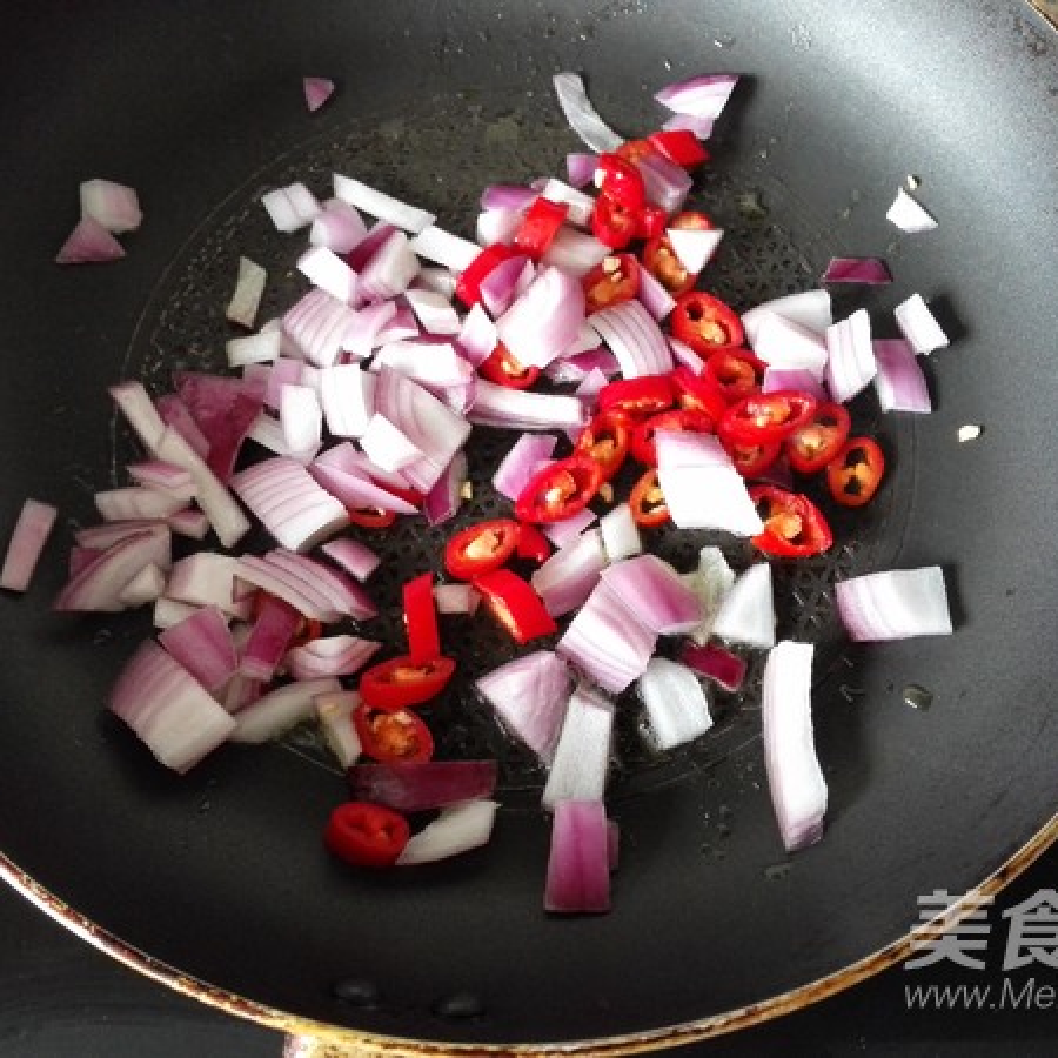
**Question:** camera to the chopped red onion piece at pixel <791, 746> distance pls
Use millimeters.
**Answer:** around 364 mm

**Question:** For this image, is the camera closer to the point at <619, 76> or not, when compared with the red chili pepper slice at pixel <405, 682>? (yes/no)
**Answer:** no

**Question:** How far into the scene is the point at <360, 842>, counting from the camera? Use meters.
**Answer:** around 0.352 m

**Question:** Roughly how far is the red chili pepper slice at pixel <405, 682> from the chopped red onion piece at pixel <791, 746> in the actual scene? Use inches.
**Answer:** around 2.7 in

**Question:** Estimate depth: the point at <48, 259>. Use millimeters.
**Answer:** around 395 mm

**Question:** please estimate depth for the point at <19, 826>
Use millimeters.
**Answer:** around 338 mm

